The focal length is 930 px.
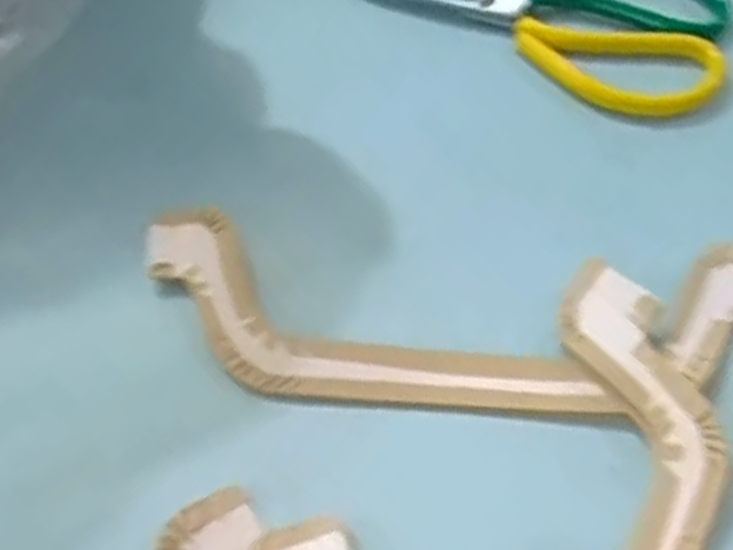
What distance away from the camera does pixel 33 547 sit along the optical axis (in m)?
0.352

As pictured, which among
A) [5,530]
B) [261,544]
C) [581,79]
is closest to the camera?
[261,544]

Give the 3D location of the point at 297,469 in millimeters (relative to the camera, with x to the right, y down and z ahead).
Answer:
(-27, 75, 359)

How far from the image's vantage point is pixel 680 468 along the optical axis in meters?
0.336

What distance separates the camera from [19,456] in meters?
0.370

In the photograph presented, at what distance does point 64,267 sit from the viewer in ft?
1.331

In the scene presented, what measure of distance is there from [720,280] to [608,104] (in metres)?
0.113

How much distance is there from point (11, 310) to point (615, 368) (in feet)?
0.820

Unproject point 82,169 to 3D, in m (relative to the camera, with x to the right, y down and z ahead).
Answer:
(-0.133, -0.050, 0.442)

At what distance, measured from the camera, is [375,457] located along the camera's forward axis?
14.13 inches

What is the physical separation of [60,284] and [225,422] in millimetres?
98

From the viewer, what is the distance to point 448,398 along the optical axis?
0.363m

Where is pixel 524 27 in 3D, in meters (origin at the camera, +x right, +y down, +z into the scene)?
(0.081, -0.127, 0.472)

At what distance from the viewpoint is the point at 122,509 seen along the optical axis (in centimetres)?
35.6

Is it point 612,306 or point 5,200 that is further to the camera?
point 5,200

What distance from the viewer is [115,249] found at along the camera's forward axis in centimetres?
41.2

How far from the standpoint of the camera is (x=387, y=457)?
35.8 centimetres

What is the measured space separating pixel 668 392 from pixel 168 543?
0.191 meters

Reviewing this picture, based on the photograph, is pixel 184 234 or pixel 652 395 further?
pixel 184 234

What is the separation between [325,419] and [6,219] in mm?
172

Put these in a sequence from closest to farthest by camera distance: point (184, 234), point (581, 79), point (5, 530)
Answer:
point (5, 530), point (184, 234), point (581, 79)

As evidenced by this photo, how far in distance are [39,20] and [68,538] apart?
0.218 metres

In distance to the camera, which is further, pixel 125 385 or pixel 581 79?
pixel 581 79
